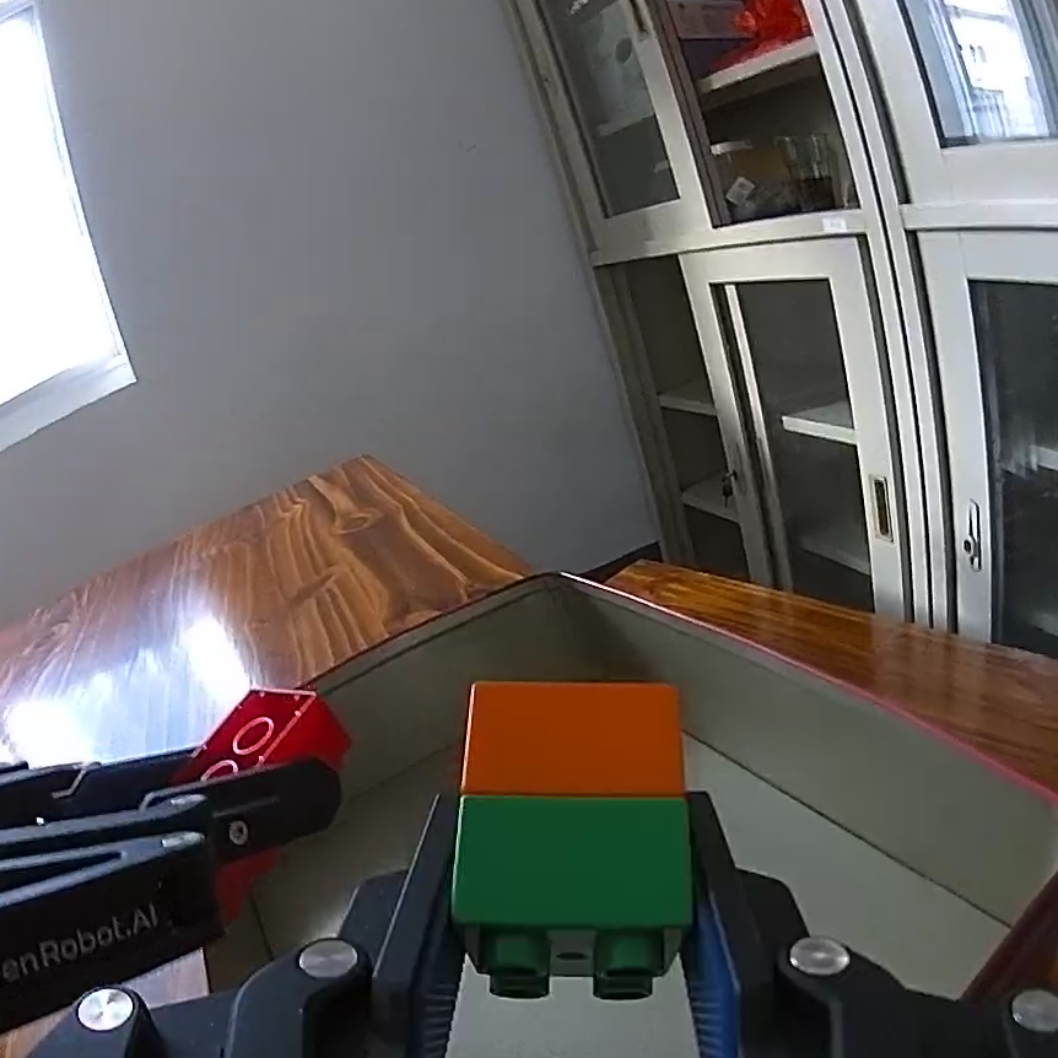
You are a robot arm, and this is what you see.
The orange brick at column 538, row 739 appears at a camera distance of 0.11 m.
